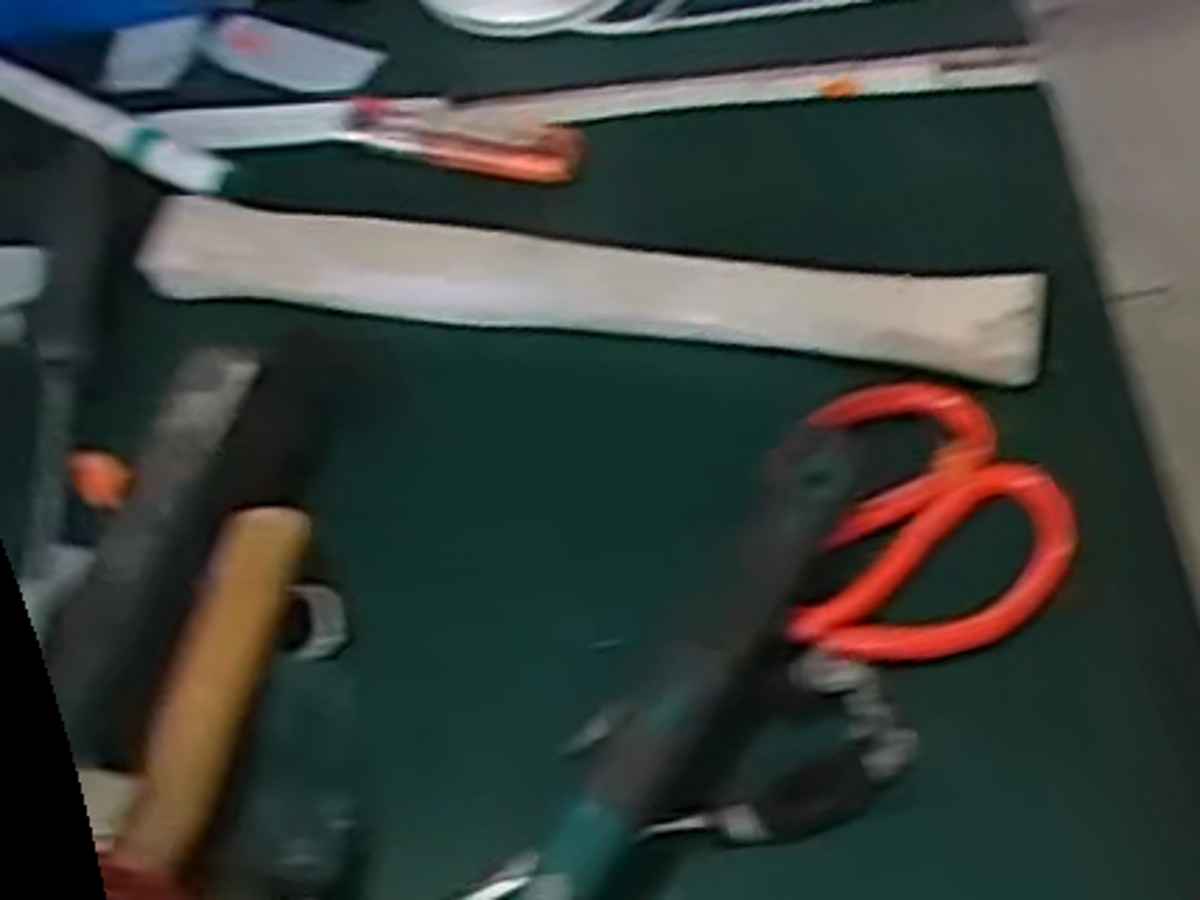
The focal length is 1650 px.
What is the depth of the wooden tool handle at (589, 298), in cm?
55.3
